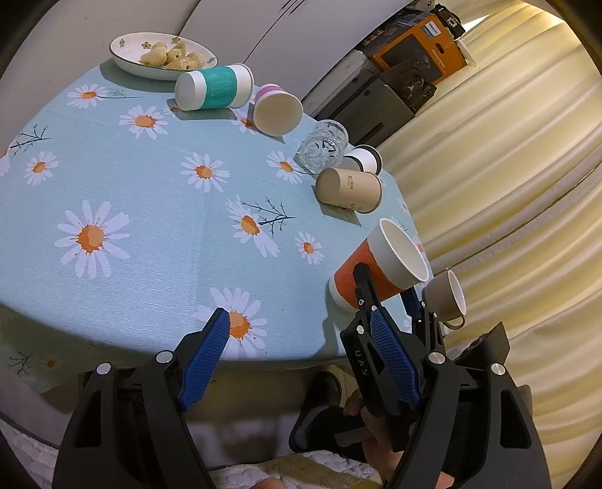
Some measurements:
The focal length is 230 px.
The picture puts the surface at (111, 298) at a depth of 11.5 cm.
The picture puts the surface at (344, 204) at a depth of 32.4 cm.
The picture puts the surface at (149, 366) at a depth of 6.4 cm.
The picture puts the surface at (412, 131) at a depth of 109.6 cm.
